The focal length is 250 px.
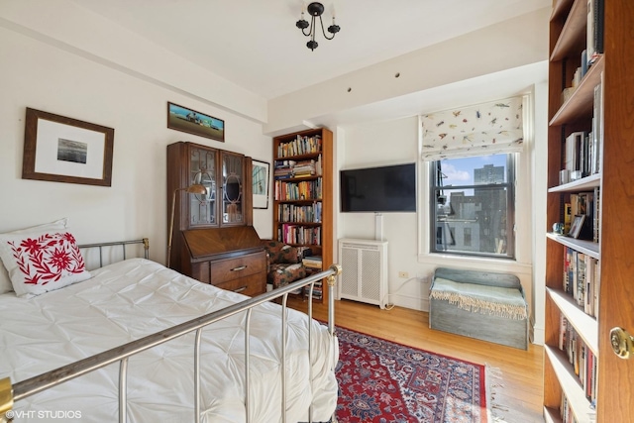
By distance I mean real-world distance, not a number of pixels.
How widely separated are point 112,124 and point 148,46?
2.63 feet

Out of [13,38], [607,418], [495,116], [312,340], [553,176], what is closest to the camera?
[607,418]

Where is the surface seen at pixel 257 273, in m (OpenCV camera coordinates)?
(-0.65, 0.68, 2.67)

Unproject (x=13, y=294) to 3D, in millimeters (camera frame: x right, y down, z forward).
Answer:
(-1813, 497, 1466)

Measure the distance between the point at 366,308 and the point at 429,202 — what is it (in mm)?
1529

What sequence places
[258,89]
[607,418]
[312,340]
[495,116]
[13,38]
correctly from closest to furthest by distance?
[607,418] → [312,340] → [13,38] → [495,116] → [258,89]

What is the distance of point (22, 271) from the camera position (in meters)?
1.45

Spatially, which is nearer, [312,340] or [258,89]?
[312,340]

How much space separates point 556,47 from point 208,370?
218 cm

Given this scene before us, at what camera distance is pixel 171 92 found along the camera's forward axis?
101 inches

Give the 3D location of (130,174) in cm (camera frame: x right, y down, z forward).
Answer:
(-173, -34, 227)

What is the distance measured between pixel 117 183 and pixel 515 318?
3.72 metres

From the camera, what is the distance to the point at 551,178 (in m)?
1.37

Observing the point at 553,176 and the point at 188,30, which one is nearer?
the point at 553,176

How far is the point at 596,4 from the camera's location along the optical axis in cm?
81

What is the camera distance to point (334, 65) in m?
2.67

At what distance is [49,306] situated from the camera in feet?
4.33

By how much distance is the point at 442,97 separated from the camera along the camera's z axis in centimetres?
251

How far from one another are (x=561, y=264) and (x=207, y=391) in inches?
70.1

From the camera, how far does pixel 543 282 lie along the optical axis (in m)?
2.19

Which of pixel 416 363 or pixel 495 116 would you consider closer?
pixel 416 363

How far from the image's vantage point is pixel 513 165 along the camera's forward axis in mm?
2619

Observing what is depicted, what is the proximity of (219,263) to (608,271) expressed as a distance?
2388 mm
